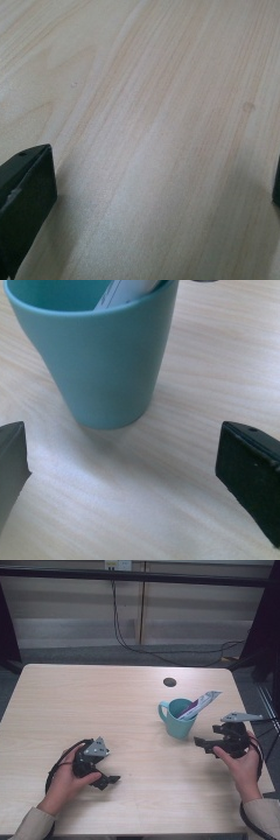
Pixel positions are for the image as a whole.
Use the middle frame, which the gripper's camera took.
**Looking at this photo, what's the depth of point (243,491) in millimetres? No need to be exact. Say it as you would aloud.**
ninety millimetres

**What's the depth to point (268,425) in millimetres? No need to be exact. Say it as you would aloud.**
one hundred ninety-two millimetres

**I want to know how far the mug at (103,350) is from the camera. (in millimetres) No need to be exact. Say it as you would aloud.**
one hundred sixteen millimetres

